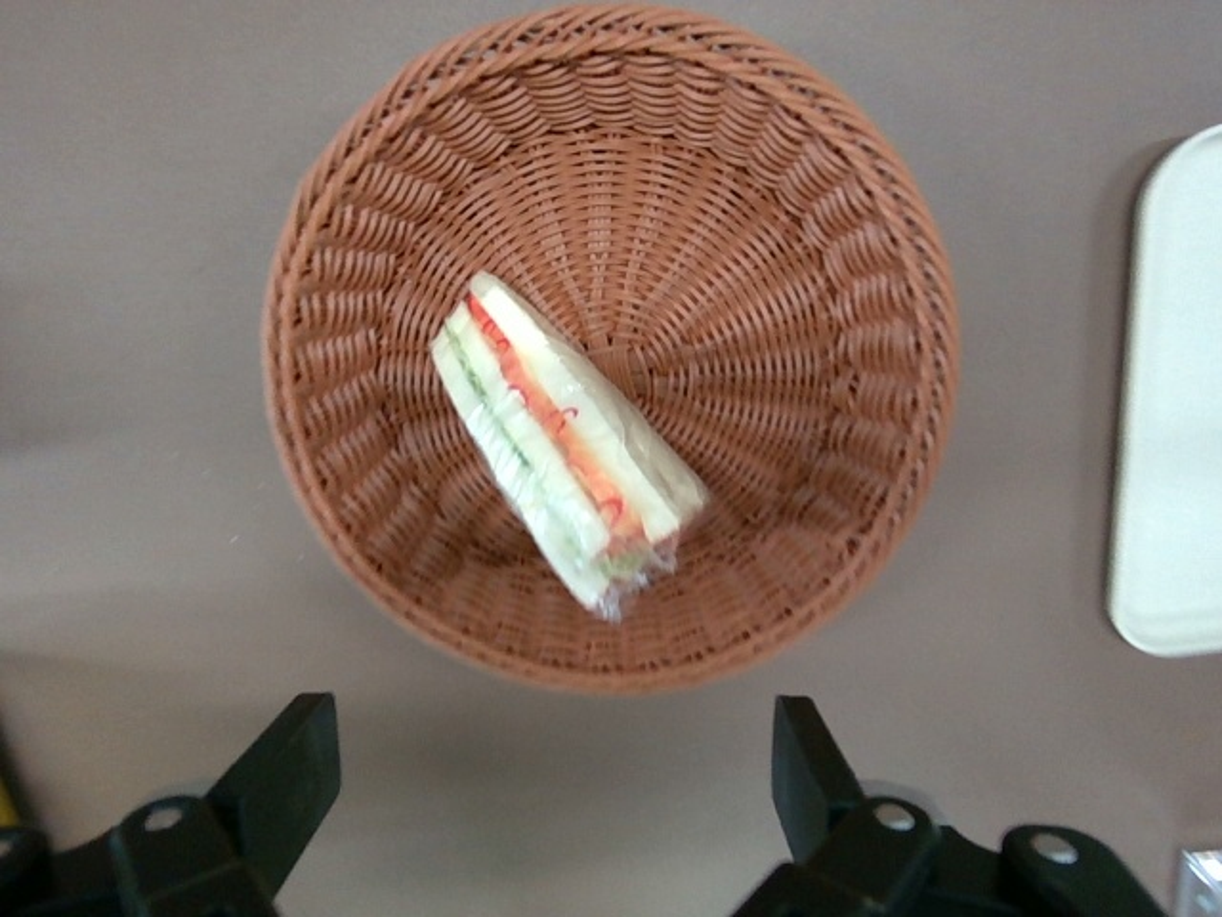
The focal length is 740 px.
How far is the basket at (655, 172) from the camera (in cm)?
30.7
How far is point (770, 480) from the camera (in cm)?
36.8
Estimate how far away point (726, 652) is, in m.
0.353
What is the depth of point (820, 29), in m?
0.320
